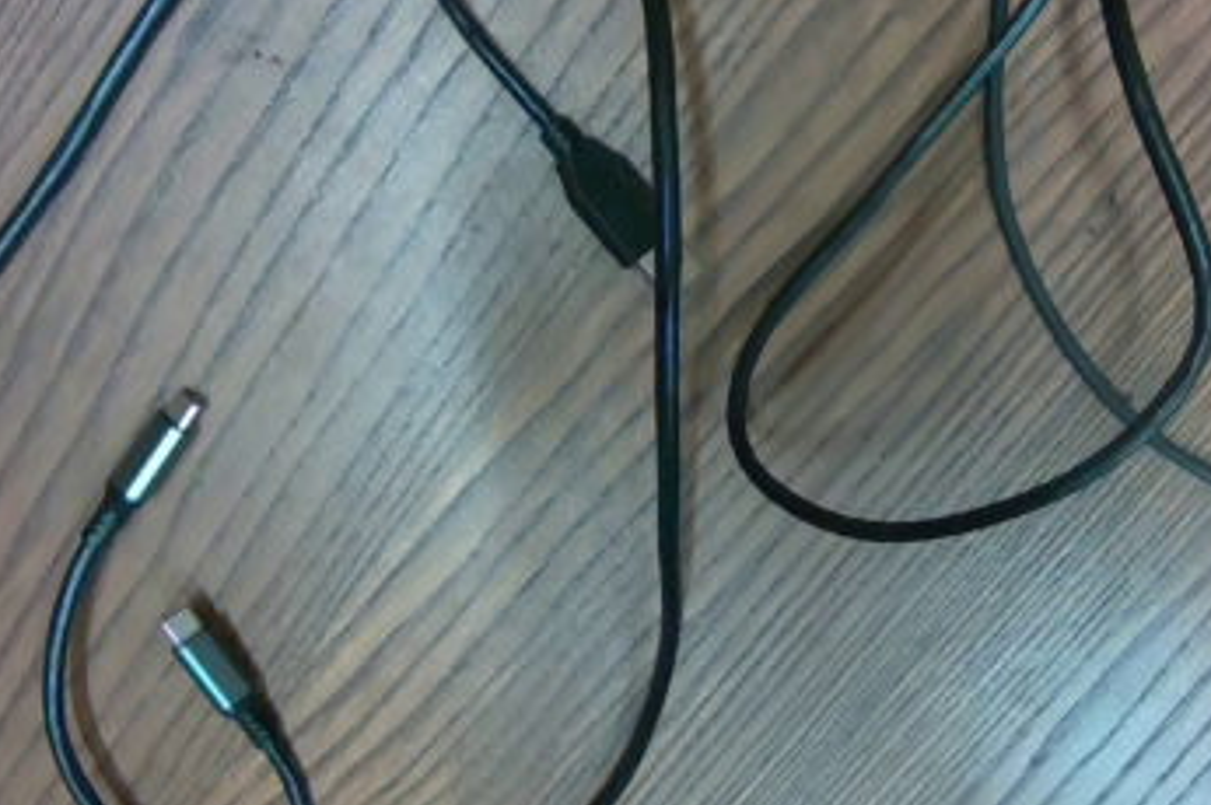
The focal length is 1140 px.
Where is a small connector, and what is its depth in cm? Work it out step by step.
Pixel: (162, 439)
Edges: (120, 498), (195, 393)
Size in pixels = √((195 - 120)² + (498 - 393)²) = 129 px
True size ≈ 3.1 cm
Distance = focal length · true size / size in pixels = 1140 · 3.1 / 129 = 27.4 cm
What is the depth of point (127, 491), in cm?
27.4
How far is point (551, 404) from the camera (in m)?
0.283
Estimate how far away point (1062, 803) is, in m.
0.320
